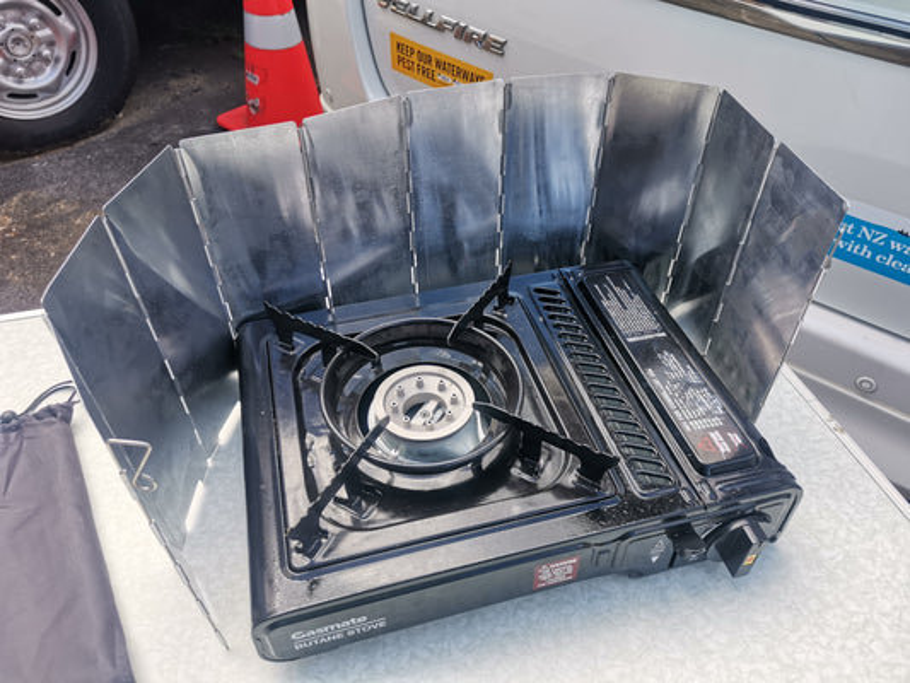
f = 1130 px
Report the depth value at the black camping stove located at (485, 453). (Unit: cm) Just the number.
68.9
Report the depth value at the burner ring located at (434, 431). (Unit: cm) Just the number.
70.7
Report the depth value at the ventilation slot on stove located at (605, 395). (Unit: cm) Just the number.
74.8
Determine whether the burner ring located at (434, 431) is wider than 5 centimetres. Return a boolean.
true
